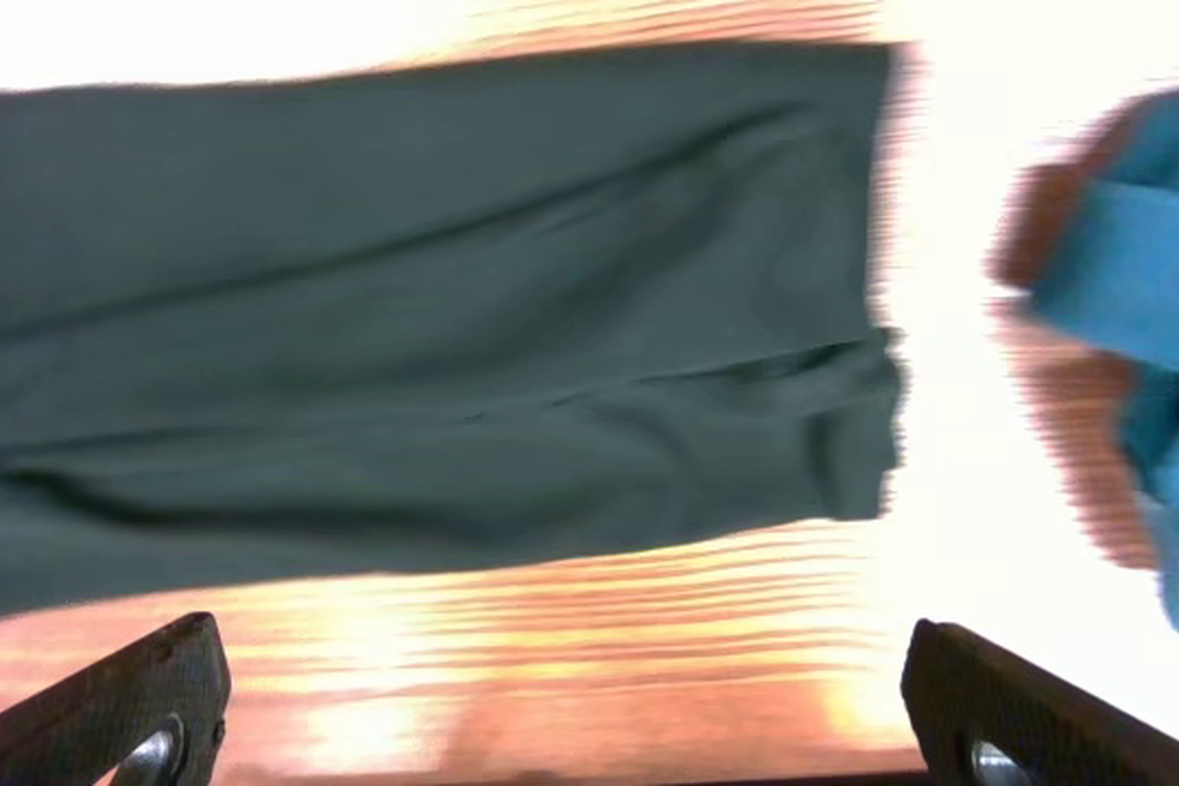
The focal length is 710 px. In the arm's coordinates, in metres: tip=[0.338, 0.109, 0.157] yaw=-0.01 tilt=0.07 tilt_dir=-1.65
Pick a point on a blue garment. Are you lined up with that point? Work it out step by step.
Blue garment: pixel (1162, 287)
Spot straight below the gripper: (585, 275)
Gap right in the image: about 0.173 m
Gap up in the image: about 0.003 m
Image right, in the arm's axes = (cos(yaw), sin(yaw)) = (cos(-0.01), sin(-0.01)) = (1.000, -0.010)
Image up, in the arm's axes = (-sin(yaw), cos(yaw)) = (0.010, 1.000)
Move = gap right * image right + gap up * image up = 0.173 * (1.000, -0.010) + 0.003 * (0.010, 1.000) = (0.173, 0.001) m
Target = tip + move = (0.338, 0.109) + (0.173, 0.001) = (0.511, 0.110) m
Length of the move = sqrt(0.173^2 + 0.001^2) = 0.173 m
Lined up (within 0.02 m)? 0.173 >= 0.02, so no
